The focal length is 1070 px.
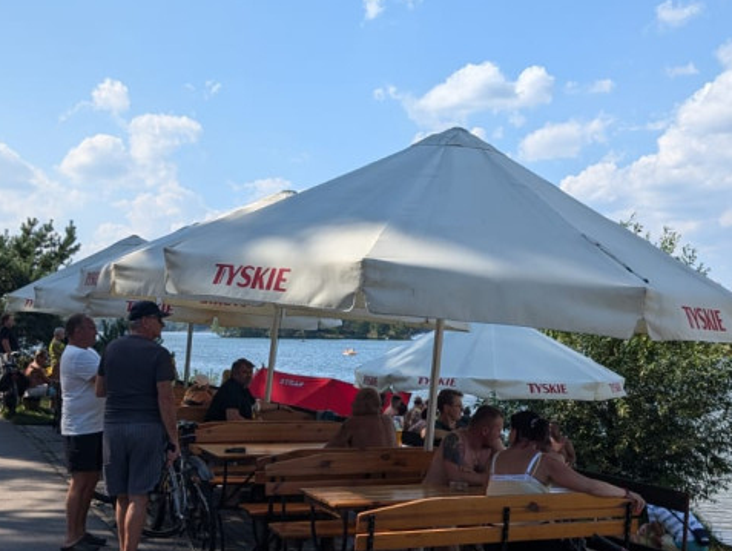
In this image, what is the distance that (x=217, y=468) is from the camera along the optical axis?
9318 millimetres

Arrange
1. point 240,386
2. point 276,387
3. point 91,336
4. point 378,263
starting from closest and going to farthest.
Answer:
point 378,263, point 91,336, point 240,386, point 276,387

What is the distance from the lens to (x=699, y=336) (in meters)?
6.09

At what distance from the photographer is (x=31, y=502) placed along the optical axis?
10.2 m

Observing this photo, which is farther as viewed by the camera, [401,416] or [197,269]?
[401,416]

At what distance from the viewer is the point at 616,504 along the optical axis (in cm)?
616

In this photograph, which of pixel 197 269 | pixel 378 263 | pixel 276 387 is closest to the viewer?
pixel 378 263

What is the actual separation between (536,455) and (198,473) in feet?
10.2

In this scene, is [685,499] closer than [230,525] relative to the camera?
Yes

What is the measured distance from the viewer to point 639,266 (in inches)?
257

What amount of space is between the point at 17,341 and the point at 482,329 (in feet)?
59.6

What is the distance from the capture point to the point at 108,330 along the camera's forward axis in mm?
26270

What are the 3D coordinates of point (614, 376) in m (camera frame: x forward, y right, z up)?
(13.19, 3.08, -1.25)

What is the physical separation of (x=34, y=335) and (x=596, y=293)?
101ft

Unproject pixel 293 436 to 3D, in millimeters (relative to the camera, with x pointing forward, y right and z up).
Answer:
(9629, -649, -1452)

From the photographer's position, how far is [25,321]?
33.7m

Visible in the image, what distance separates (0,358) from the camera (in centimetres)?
2098

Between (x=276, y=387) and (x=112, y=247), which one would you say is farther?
(x=276, y=387)

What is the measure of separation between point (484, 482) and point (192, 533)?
261 centimetres

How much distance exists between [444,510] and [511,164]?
284cm

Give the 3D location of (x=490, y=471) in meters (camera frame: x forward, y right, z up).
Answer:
(7.01, 0.82, -1.29)

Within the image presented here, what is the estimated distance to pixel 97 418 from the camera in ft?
27.1

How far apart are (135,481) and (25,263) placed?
94.6 feet
